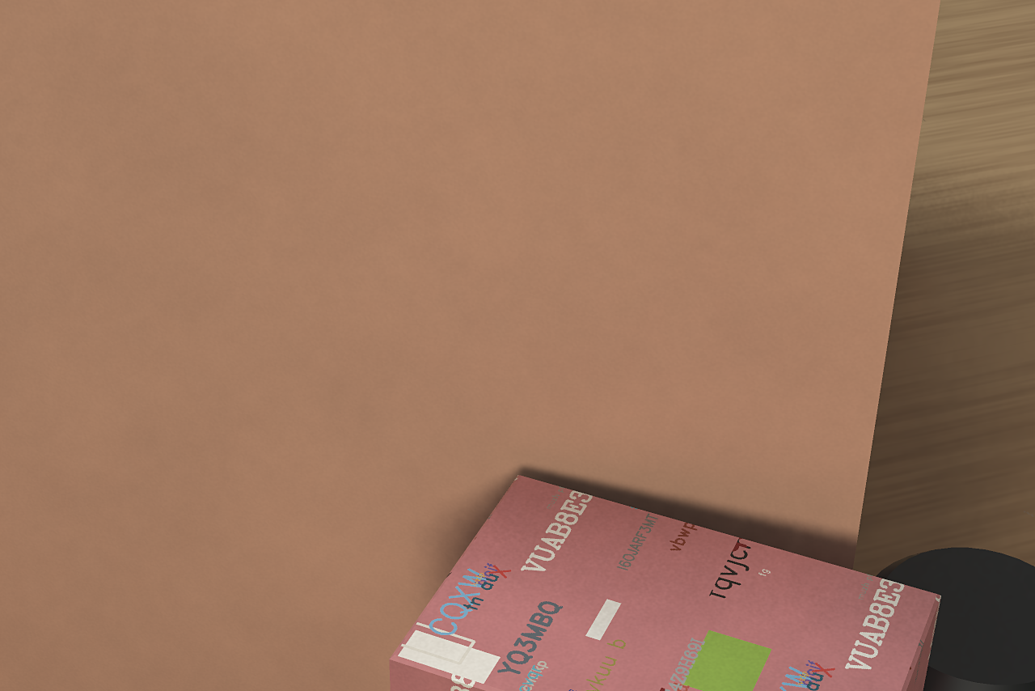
Seen from the camera, which is farther off, the spot at x=38, y=424 or the spot at x=551, y=143?
Answer:
The spot at x=38, y=424
From the camera's point of view, is the spot at x=32, y=528 more than 80 cm away?
Answer:
No
How much farther than the spot at x=61, y=502 is the spot at x=1015, y=552 from the camera?
Answer:
17.5 cm
The spot at x=109, y=633 — depth?
Answer:
48.8 cm
